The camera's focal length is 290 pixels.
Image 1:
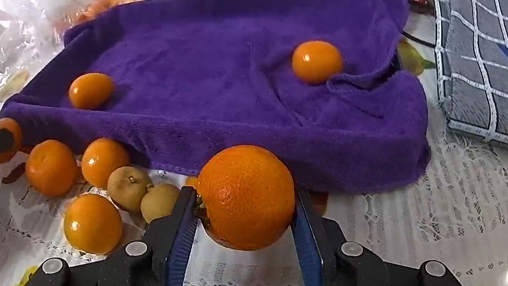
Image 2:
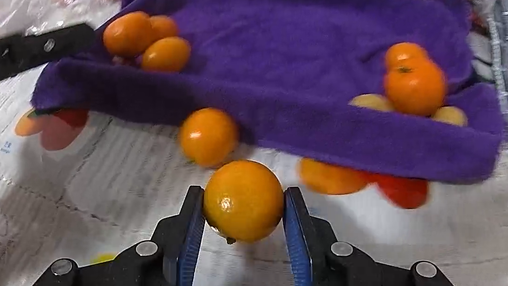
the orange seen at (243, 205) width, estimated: 1.2 inches
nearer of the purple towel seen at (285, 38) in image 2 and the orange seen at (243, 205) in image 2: the orange
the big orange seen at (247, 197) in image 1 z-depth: 4.0 inches
